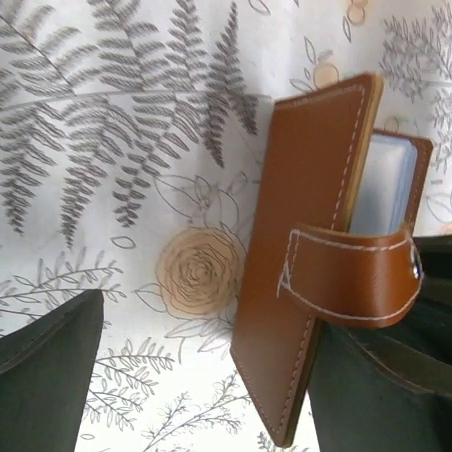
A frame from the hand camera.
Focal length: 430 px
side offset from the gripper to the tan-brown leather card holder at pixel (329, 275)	right 3 cm
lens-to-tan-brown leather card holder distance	10 cm
